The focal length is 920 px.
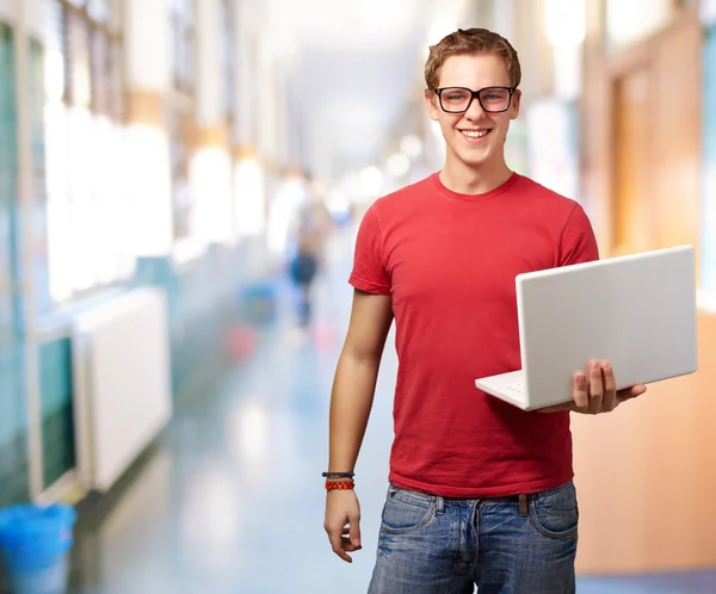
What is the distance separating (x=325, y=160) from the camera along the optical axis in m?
40.6

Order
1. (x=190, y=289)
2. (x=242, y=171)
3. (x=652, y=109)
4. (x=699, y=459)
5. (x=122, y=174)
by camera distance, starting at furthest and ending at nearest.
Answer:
(x=242, y=171) > (x=190, y=289) > (x=122, y=174) > (x=652, y=109) > (x=699, y=459)

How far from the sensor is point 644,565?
3203mm

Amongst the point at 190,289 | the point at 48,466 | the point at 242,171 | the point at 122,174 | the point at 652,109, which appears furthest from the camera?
the point at 242,171

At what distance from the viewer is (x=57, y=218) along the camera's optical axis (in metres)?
4.71

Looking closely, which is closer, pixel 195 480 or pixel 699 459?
pixel 699 459

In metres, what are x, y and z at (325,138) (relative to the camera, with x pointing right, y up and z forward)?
(-1.35, 6.52, 37.88)

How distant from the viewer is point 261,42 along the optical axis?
1496 centimetres

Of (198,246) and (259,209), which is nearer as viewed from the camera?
(198,246)

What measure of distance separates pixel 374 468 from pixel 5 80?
2467mm

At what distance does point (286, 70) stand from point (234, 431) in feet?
49.3

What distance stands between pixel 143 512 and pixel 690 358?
3158 millimetres

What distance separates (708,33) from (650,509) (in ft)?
7.10

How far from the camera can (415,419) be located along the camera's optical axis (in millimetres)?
1448

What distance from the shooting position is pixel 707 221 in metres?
4.11

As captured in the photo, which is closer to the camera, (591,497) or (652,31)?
(591,497)

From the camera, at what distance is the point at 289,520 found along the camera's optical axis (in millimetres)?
3846

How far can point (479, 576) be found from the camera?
1457 mm

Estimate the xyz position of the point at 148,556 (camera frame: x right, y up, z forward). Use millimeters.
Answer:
(-799, -990, 3504)

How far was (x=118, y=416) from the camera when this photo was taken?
4.39 metres

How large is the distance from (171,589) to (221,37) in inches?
350

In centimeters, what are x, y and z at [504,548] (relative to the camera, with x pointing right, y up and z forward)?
(22, -38, 140)

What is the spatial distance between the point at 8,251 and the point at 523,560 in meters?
2.70
